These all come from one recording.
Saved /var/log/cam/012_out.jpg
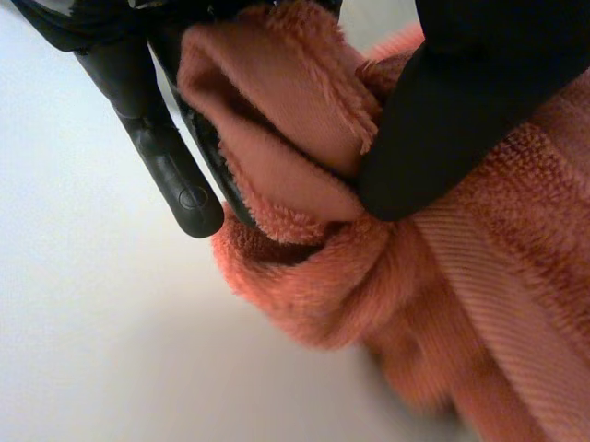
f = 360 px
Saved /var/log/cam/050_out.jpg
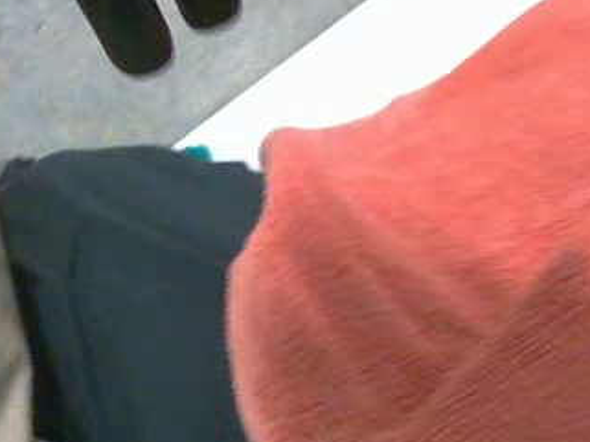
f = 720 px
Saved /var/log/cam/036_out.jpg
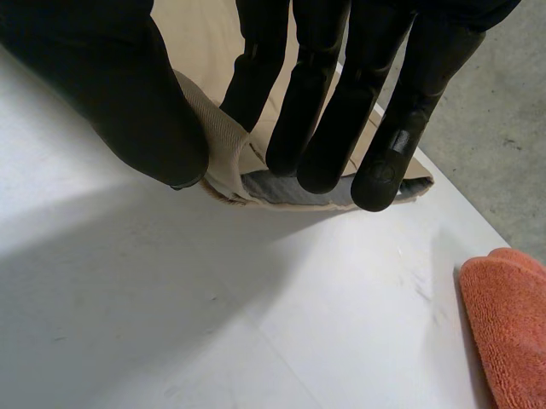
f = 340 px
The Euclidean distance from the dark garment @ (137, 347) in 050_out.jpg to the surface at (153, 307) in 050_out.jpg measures 0.014 m.
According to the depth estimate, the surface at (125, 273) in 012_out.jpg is 0.491 m from the camera.
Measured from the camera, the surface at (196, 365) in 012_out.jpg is 0.468 m away.
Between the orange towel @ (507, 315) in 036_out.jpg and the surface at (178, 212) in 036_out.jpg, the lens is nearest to the surface at (178, 212) in 036_out.jpg.
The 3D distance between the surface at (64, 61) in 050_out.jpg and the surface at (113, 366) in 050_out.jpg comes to 0.460 m.
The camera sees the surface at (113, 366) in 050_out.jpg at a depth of 0.254 m.
